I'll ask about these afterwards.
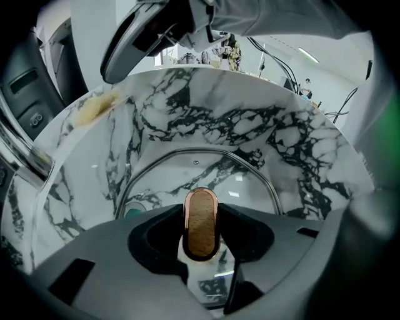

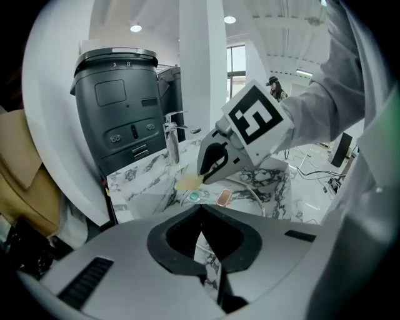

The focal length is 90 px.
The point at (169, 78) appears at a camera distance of 74cm.
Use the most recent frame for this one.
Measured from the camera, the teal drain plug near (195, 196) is 38cm away.
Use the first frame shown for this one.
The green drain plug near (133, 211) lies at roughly 14cm from the camera.
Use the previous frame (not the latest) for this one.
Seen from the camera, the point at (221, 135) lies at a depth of 22cm.
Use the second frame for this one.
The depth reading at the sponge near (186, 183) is 20cm.
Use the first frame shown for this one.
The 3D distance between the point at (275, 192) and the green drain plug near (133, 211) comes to 29cm.
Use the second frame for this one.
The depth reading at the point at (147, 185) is 26cm.
